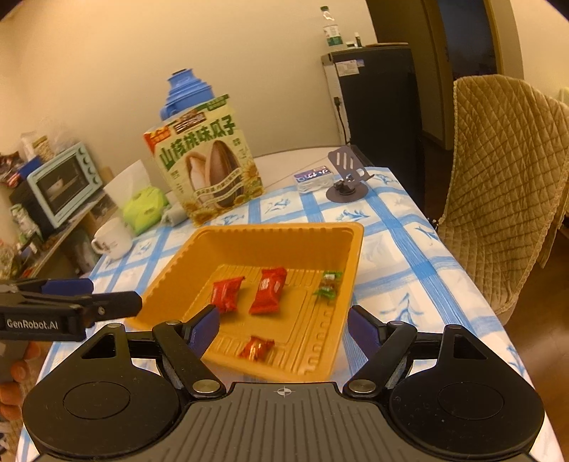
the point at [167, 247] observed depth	55.4 centimeters.
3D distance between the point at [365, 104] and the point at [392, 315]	77.7 centimeters.
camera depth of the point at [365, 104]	79.3 centimeters.
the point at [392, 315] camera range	28.2 centimeters.
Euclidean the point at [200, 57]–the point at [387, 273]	115.3 centimeters.
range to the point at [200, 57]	91.0 centimeters.
